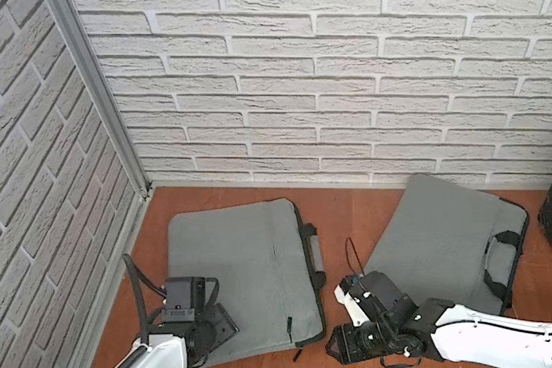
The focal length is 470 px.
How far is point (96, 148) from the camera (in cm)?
104.9
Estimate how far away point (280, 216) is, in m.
1.128
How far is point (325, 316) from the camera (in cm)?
97.7
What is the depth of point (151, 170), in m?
1.241
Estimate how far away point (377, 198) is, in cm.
120.7
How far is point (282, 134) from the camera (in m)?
1.156
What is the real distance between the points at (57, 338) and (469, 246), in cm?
86.6
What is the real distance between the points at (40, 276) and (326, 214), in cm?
61.2
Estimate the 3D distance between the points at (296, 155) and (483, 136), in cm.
46.4
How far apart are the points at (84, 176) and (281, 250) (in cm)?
44.2
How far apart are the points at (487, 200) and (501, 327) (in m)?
0.659
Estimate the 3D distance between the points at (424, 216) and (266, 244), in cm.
37.5
